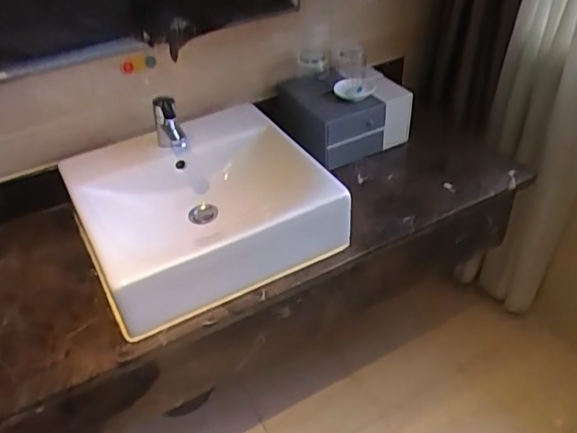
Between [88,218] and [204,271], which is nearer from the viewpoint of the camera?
[204,271]

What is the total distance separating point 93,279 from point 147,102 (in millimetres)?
418

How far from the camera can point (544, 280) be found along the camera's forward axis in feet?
5.343

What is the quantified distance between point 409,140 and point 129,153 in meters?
0.636

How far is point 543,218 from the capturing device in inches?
59.80

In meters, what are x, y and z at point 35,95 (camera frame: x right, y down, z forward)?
(-0.512, -0.244, 1.090)

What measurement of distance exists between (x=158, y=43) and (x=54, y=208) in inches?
16.29

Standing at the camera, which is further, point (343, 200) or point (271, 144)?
point (271, 144)

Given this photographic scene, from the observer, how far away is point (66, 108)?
111.0cm

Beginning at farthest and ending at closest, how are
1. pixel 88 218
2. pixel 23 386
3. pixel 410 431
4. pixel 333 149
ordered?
pixel 410 431, pixel 333 149, pixel 88 218, pixel 23 386

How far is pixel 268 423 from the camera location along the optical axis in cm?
148.6

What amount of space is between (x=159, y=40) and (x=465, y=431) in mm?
1259

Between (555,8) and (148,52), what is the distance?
34.59 inches

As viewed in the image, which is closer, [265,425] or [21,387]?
[21,387]

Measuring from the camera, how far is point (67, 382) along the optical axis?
0.870m

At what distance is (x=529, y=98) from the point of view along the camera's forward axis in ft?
4.210

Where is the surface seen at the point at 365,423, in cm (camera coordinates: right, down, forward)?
(21.1, 56.6, 147.3)

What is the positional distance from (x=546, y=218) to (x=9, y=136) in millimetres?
1378

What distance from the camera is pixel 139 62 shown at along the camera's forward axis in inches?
44.51

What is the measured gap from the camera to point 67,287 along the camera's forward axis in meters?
1.049

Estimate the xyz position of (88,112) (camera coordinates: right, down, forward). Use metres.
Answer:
(-0.427, -0.221, 1.148)

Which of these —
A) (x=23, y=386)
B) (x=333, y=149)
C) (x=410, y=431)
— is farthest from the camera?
(x=410, y=431)

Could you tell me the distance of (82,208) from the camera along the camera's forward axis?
1.093m
